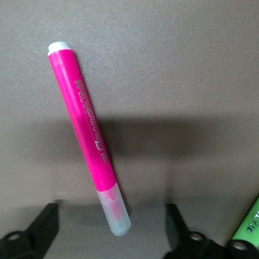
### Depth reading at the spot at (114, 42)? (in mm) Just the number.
125

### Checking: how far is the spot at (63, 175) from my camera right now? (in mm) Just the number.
142

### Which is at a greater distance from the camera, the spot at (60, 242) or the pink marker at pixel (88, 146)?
spot at (60, 242)

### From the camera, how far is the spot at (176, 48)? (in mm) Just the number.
128

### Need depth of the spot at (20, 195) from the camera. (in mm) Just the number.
144

